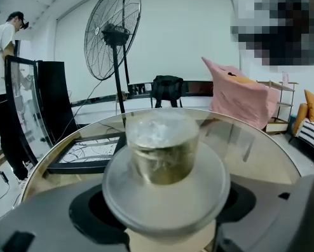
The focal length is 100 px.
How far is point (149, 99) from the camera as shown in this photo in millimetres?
1448

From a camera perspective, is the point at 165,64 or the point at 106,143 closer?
the point at 106,143

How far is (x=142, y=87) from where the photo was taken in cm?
141.0

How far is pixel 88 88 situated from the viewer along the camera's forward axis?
146.1 centimetres

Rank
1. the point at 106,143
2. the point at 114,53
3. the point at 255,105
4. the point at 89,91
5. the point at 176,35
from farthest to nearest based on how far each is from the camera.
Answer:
1. the point at 89,91
2. the point at 176,35
3. the point at 114,53
4. the point at 255,105
5. the point at 106,143

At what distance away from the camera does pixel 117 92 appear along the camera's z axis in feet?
2.566

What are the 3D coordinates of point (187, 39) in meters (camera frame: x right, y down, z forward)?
(0.391, -1.186, 0.988)

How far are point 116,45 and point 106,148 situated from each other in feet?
2.811

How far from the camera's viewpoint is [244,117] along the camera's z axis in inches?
22.55

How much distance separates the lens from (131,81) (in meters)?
1.363

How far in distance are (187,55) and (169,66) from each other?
0.292 metres

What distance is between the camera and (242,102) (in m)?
0.545

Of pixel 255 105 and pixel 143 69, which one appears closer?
pixel 255 105

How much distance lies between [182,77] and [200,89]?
13.67 inches

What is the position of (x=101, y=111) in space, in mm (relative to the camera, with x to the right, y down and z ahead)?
(-848, -212, 1368)

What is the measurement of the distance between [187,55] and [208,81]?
46.6 centimetres

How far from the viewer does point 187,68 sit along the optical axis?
116.8 cm

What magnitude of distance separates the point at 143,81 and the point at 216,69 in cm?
98.2

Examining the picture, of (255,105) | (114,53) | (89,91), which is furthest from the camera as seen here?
(89,91)

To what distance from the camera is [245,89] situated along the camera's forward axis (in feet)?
1.579

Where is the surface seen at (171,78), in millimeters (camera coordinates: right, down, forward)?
(179, -596, 1116)

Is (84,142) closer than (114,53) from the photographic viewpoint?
Yes

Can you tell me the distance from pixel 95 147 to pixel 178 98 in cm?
116.9
